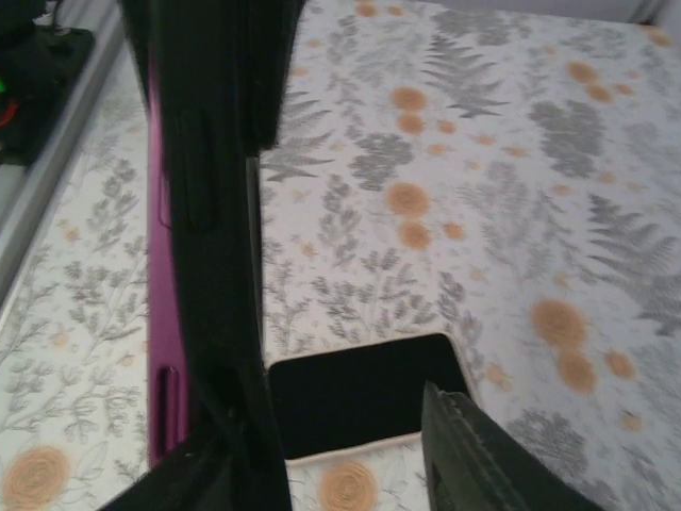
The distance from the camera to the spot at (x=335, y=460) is 31.3 centimetres.
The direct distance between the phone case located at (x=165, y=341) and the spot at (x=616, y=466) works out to 36.7 centimetres.
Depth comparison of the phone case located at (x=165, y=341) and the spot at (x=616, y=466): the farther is the spot at (x=616, y=466).
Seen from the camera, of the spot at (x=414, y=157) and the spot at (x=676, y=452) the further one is the spot at (x=414, y=157).
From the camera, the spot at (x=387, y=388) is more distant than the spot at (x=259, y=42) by 25.2 centimetres.
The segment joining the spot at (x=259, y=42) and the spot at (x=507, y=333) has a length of 34.8 centimetres.
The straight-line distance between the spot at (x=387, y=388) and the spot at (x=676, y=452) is 22.0 centimetres.
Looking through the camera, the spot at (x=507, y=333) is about 37.5 centimetres away.
